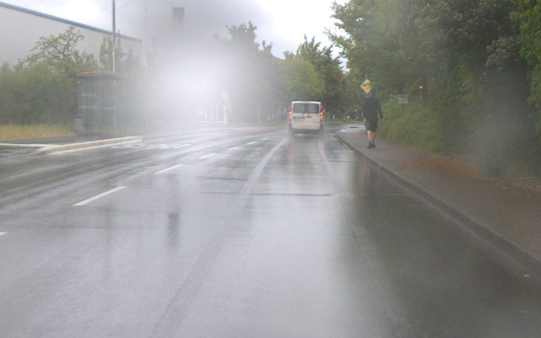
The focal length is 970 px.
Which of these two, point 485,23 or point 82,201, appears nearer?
point 82,201

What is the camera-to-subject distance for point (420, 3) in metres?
17.4

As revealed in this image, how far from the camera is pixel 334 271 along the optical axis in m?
8.56

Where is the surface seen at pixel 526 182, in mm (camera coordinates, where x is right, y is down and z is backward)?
(4253, 223, -16051)

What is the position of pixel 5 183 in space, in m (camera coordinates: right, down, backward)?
(-10.50, 0.51, -38.97)

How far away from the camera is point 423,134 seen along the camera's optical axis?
30425 millimetres

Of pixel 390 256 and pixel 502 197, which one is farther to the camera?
pixel 502 197

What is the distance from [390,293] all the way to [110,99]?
4178cm

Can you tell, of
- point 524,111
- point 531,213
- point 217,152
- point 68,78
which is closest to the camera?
point 531,213

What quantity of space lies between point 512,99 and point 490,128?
233 cm

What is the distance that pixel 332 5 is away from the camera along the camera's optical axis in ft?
140

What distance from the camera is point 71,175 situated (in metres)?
43.2

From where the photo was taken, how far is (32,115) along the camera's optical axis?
4125cm

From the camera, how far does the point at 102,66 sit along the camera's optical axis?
168ft

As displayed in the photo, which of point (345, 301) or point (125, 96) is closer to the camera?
point (345, 301)

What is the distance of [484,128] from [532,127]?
3.35m

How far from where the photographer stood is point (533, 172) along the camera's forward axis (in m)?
16.5

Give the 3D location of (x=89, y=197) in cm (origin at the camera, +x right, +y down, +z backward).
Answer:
(-268, 40, -1461)

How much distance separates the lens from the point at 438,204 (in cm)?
1437

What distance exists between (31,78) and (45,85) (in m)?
1.02

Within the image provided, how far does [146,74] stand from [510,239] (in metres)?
52.7

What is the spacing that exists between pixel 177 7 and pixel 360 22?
923 inches

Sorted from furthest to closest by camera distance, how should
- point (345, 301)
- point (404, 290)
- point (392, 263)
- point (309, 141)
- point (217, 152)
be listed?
point (309, 141) > point (217, 152) > point (392, 263) > point (404, 290) > point (345, 301)
